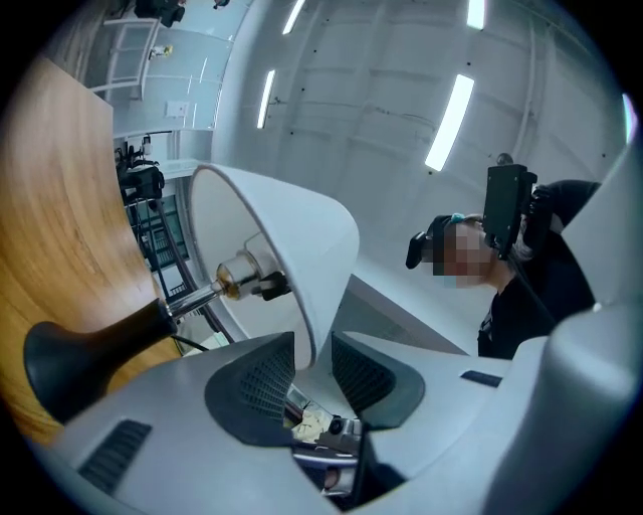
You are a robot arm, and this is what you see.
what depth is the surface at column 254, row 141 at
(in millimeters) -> 3057 millimeters.
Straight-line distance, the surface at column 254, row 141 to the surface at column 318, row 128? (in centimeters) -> 176 centimeters.
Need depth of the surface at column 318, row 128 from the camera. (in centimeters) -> 244 centimeters.
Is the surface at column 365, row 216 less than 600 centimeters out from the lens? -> Yes.
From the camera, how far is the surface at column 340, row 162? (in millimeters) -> 2511 millimeters.
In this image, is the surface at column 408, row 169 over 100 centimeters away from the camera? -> Yes.
